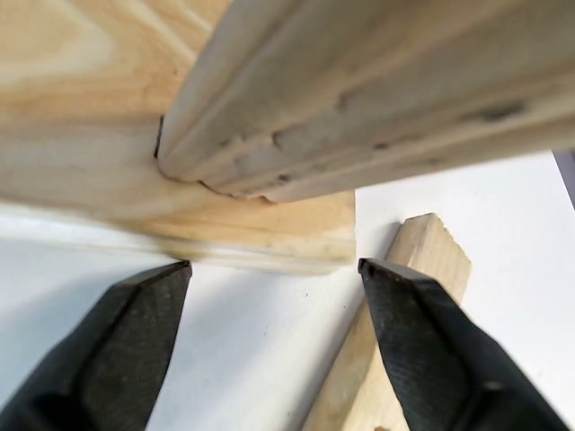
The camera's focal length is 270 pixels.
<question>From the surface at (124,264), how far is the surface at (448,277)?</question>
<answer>15.5 cm</answer>
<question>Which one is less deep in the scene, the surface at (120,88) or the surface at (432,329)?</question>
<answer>the surface at (432,329)</answer>
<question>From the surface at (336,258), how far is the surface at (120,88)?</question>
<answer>9.9 cm</answer>
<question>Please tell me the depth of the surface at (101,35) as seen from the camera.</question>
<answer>8.9 cm</answer>
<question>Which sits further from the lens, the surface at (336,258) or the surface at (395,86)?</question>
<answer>the surface at (336,258)</answer>
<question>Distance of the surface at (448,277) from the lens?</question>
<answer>14.9 cm</answer>
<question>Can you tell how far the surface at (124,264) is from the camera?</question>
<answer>9.0 cm</answer>
